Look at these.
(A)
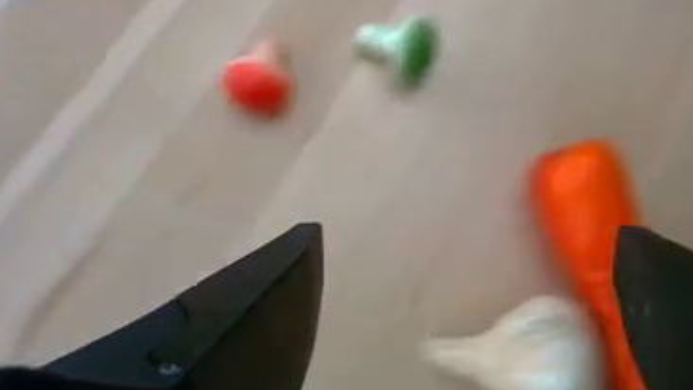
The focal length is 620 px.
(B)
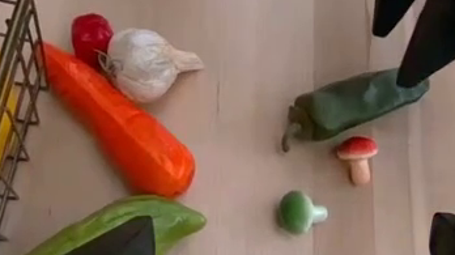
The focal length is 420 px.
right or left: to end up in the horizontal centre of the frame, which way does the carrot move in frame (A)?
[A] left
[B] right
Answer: A
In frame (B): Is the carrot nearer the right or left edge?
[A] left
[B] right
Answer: A
